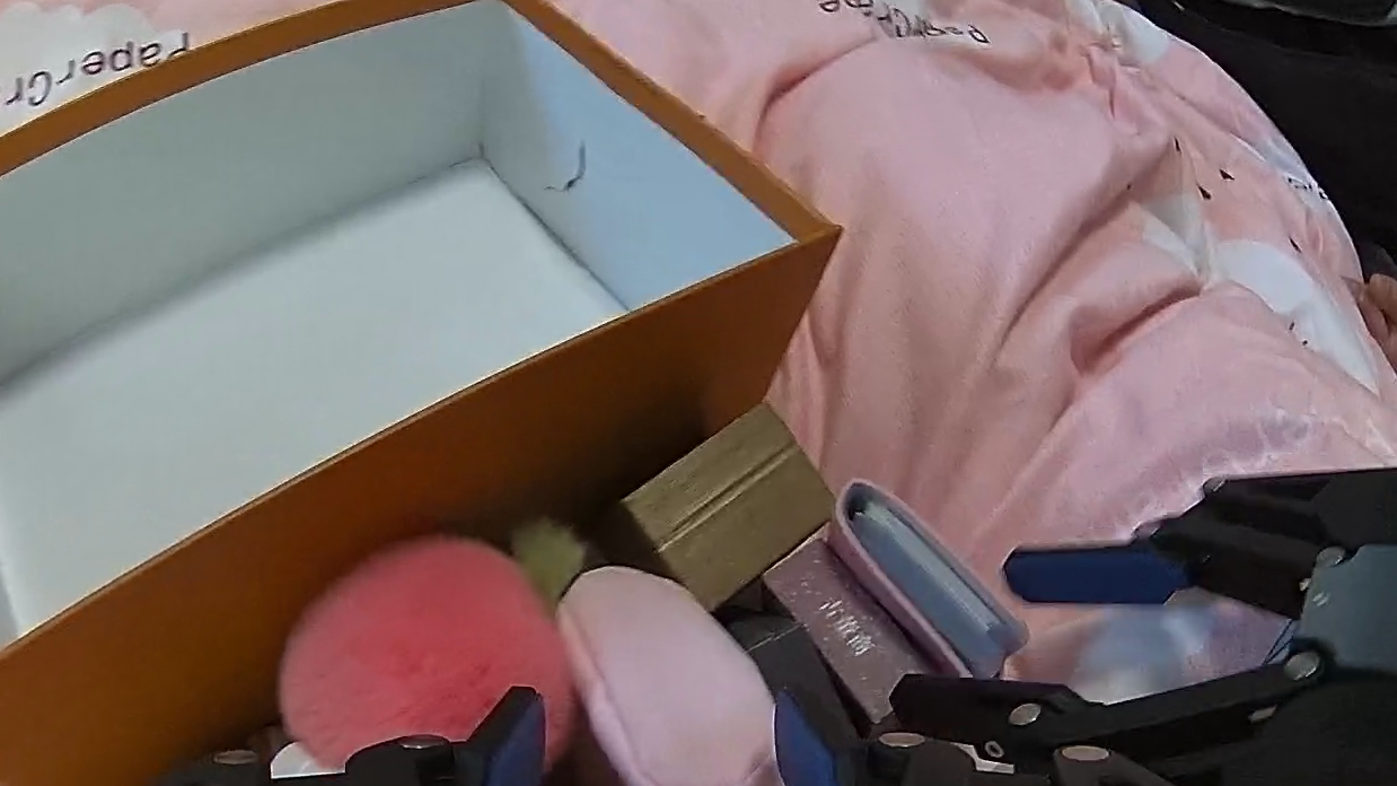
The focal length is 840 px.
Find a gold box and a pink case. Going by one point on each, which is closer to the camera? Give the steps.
Gold box: pixel (718, 507), depth ~ 25.0 cm
Pink case: pixel (922, 577), depth ~ 22.7 cm
Compare the depths: 22.7 < 25.0
Closer to the camera: pink case
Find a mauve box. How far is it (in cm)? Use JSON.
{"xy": [831, 634], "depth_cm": 23.6}
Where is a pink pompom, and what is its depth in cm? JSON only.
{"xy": [425, 655], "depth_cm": 19.7}
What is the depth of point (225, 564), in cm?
17.1
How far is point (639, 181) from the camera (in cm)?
30.2
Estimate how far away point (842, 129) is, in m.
0.357
